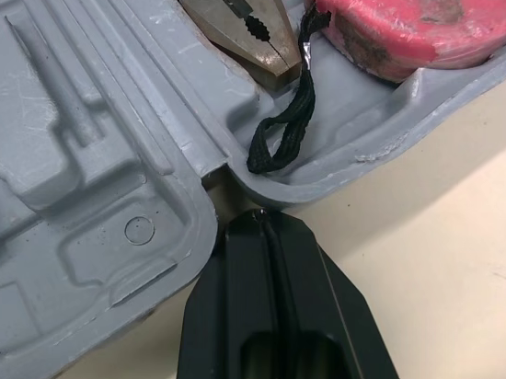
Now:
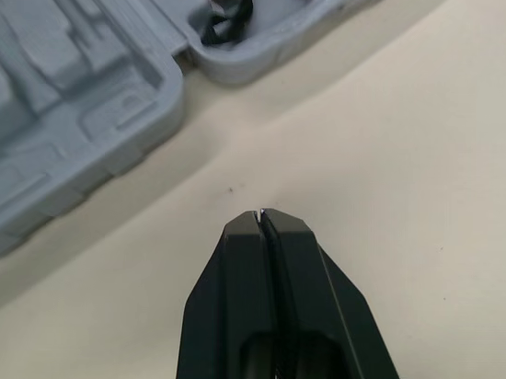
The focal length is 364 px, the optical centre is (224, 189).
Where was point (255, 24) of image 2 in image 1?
[314, 121]
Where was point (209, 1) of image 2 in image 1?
[257, 93]
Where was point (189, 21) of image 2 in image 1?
[228, 124]
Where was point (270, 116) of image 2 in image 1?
hidden
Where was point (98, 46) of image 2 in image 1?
[96, 147]
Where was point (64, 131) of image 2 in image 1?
[38, 268]
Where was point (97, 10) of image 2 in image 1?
[97, 96]
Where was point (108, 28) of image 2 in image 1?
[111, 121]
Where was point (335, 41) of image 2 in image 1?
[424, 154]
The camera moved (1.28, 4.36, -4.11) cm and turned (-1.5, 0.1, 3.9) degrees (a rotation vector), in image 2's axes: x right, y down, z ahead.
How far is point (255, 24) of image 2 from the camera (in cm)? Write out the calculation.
Match in image 1: (314, 121)
Lens distortion: small
Corrected for the turn = (314, 121) rotated by (1.5, -0.1, -3.9) degrees = (309, 105)
Parallax in y = 105 - 24 = 81 px
Pixels from centre = 105 - 189 = -84 px
Depth = (focal length * move down - pixels from centre * move ahead) / parallax = (364 * 4.36 - (-84) * (-4.11)) / 81 = (1587.04 - 345.24) / 81 = 1241.8 / 81 = 15.3 cm
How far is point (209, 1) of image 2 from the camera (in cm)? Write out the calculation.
Match in image 1: (257, 93)
Lens distortion: small
Corrected for the turn = (257, 93) rotated by (1.5, -0.1, -3.9) degrees = (250, 81)
Parallax in y = 81 - 1 = 80 px
Pixels from centre = 81 - 189 = -108 px
Depth = (focal length * move down - pixels from centre * move ahead) / parallax = (364 * 4.36 - (-108) * (-4.11)) / 80 = (1587.04 - 443.88) / 80 = 1143.16 / 80 = 14.3 cm
